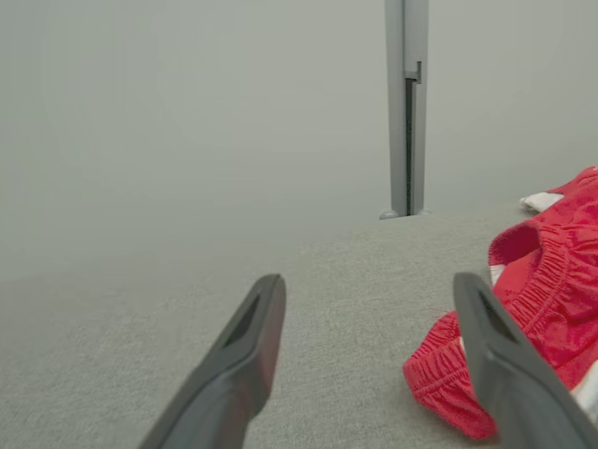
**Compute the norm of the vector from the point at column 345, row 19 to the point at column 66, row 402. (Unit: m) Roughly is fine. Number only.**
0.62

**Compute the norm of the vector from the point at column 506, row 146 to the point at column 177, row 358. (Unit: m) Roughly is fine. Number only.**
0.69

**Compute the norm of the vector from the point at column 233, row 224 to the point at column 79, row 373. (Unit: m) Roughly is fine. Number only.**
0.52

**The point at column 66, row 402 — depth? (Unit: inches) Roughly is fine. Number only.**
11

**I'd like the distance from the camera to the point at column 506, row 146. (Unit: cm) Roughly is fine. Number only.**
75

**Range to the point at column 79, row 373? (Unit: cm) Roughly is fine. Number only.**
30

